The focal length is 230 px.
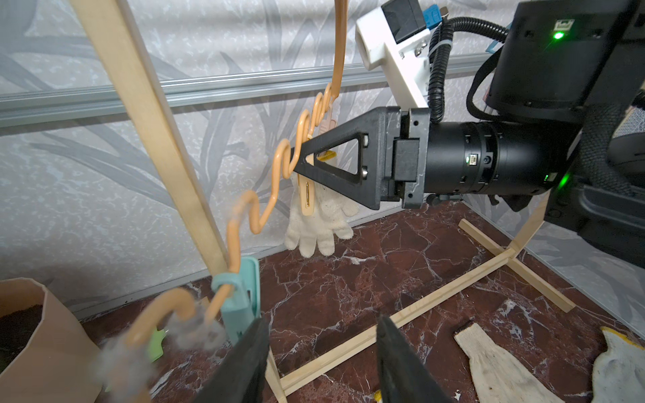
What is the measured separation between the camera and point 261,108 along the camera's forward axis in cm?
42.6

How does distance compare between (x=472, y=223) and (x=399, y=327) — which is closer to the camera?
(x=399, y=327)

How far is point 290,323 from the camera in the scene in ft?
1.523

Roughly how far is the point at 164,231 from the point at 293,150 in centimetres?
43.3

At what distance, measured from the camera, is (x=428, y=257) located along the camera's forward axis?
58.6 centimetres

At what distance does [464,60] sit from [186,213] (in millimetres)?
646

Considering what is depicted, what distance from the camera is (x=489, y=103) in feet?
0.557

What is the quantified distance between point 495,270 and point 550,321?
0.125m

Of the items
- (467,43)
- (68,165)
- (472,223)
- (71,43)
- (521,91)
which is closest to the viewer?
(521,91)

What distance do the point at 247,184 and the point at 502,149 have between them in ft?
1.469

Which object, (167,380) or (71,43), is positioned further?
(167,380)

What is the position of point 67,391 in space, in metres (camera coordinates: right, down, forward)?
(-0.357, 0.251, 0.316)

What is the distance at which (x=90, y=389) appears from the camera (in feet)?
1.176

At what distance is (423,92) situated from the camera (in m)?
0.178

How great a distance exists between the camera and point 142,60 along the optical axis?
0.083m

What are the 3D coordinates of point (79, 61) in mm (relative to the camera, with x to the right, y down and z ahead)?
(-321, -172, 299)

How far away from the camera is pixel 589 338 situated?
0.445 metres

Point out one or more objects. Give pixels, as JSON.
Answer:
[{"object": "hanger", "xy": [340, 42]}]
